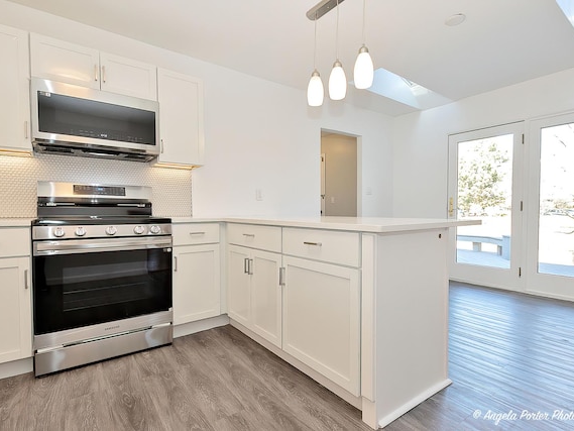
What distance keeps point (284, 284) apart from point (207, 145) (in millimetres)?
1788

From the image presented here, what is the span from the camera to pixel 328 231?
162 cm

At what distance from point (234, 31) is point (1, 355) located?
274cm

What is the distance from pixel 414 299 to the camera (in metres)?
1.56

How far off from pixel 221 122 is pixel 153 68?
0.83 metres

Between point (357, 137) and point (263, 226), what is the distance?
121 inches

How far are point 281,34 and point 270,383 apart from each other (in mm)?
2632

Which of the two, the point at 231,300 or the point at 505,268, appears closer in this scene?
the point at 231,300

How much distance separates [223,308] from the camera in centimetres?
269

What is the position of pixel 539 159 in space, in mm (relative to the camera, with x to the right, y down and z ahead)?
(2986, -655, 3545)

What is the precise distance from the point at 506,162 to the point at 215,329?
3.99 m

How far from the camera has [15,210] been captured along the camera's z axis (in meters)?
2.27

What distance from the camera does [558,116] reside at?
3.39 m

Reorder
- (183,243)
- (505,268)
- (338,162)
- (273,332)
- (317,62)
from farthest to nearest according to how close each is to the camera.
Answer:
(338,162)
(505,268)
(317,62)
(183,243)
(273,332)

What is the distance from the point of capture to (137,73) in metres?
2.44

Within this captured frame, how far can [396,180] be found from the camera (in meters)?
5.13

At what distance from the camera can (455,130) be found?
432 centimetres

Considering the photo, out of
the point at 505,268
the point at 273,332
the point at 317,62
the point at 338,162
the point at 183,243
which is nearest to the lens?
the point at 273,332

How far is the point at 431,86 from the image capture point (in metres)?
3.74

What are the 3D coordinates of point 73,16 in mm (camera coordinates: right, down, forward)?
(-1617, -1506, 2397)

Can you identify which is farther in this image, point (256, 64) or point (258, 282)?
point (256, 64)

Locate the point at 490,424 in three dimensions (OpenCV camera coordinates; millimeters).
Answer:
(952, 975, 1406)

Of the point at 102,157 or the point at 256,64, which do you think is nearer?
the point at 102,157
